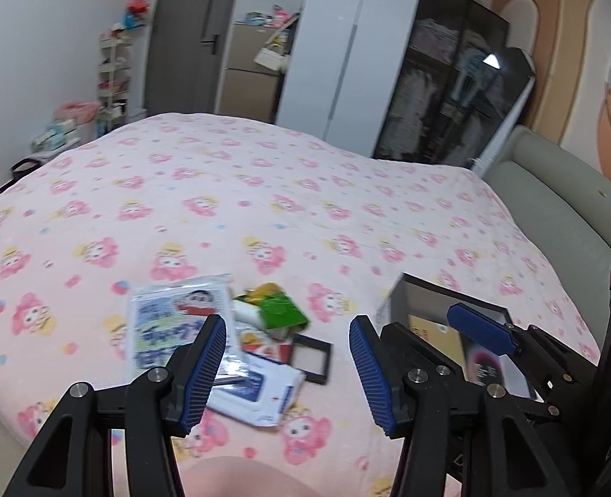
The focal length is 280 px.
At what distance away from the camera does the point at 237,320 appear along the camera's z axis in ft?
1.425

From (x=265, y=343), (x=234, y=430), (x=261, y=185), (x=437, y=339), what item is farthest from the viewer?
(x=261, y=185)

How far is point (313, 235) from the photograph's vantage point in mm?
691

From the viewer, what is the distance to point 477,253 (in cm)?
80.9

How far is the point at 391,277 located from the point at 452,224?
0.480 metres

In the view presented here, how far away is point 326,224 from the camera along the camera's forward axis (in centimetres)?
75.4

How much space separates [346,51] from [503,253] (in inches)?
66.14

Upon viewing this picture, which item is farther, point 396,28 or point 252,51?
point 252,51

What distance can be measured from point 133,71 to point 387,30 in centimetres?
231.5

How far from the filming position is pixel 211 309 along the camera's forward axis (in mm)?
402

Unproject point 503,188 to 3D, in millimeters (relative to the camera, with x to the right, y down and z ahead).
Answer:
(1060, -312, 1193)

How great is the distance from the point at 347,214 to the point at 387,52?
1.586 m

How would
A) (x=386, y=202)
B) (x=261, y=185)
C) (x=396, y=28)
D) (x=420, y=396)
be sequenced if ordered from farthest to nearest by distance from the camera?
(x=396, y=28), (x=386, y=202), (x=261, y=185), (x=420, y=396)

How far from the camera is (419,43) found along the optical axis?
156.1 cm

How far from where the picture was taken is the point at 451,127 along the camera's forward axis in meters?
1.877

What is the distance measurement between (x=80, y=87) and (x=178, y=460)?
259.6cm

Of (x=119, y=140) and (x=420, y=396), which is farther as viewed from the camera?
(x=119, y=140)

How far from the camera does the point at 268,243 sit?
0.622 m

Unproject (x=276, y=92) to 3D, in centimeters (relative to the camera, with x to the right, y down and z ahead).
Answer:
(-20.6, -119.5, 190.9)

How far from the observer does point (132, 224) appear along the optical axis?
53.2 centimetres

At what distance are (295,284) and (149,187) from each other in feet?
1.574

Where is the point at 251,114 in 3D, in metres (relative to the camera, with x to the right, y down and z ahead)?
(-0.422, -1.078, 2.044)

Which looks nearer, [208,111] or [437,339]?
[437,339]
